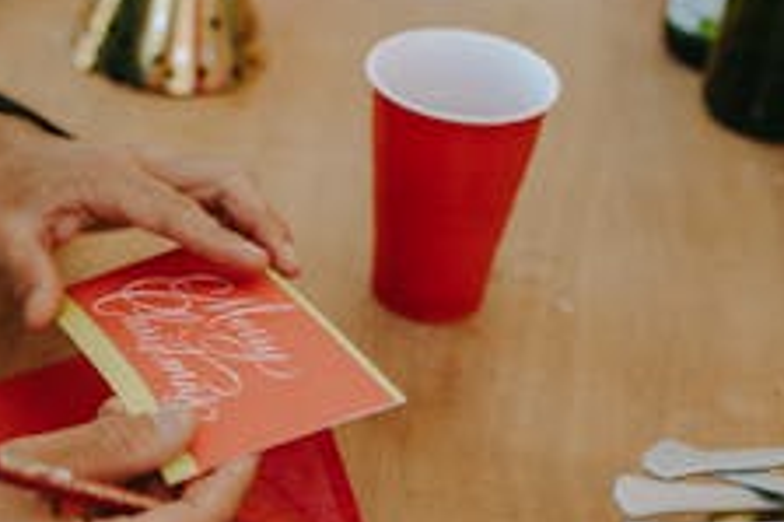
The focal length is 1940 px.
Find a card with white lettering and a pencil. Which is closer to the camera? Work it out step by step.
Card with white lettering: pixel (222, 355), depth: about 80.0 cm
Pencil: pixel (19, 471), depth: about 70.0 cm
Comparison: 70.0 < 80.0
Answer: pencil
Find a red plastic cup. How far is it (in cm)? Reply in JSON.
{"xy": [449, 162], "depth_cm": 85.3}
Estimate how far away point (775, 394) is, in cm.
89.0
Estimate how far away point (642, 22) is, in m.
1.188
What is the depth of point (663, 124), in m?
1.084
